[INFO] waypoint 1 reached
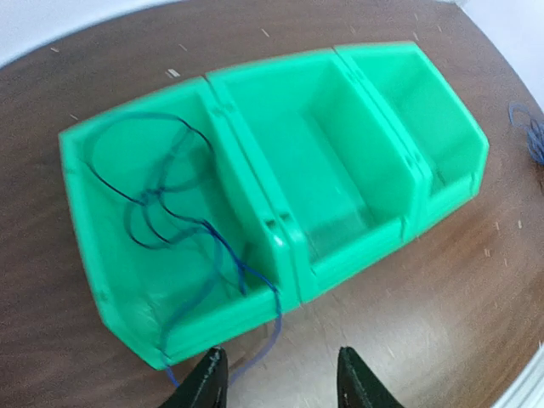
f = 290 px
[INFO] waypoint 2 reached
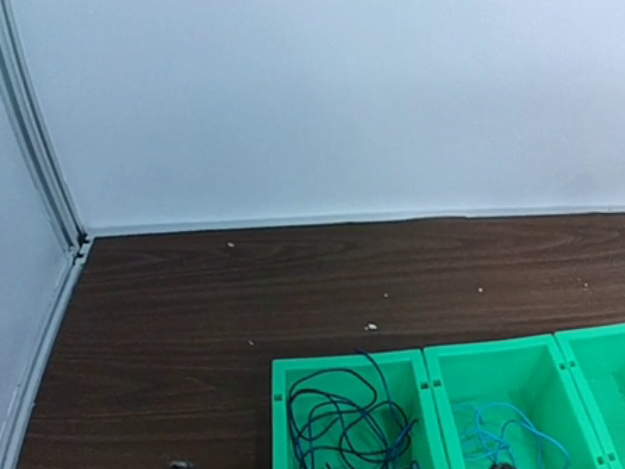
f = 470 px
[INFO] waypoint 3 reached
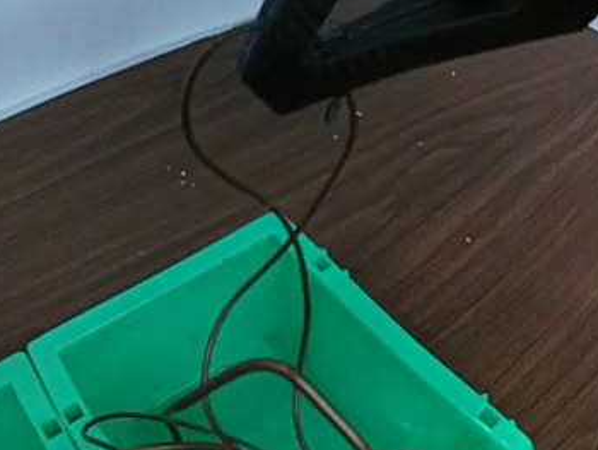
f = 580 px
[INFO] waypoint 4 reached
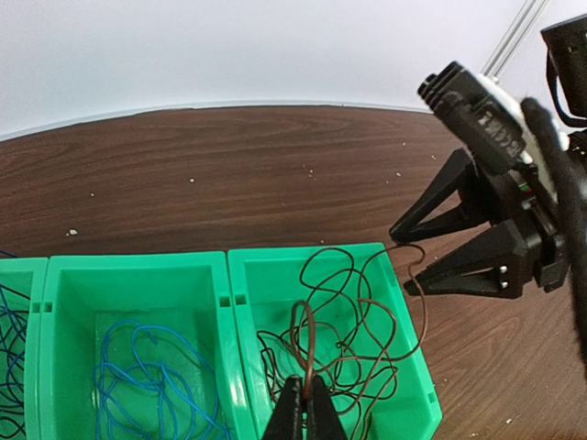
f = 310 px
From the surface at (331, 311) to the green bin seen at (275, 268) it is 8.2 cm.
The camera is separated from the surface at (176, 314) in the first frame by 21.5 cm.
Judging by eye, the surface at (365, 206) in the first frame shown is 27.3 cm from the camera.
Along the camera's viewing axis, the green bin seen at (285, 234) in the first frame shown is 17.2 cm out.
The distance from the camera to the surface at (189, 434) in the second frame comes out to 39.3 cm.
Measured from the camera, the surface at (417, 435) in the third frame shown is 21.9 cm away.
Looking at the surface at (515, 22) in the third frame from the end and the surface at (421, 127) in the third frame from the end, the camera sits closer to the surface at (515, 22) in the third frame from the end.
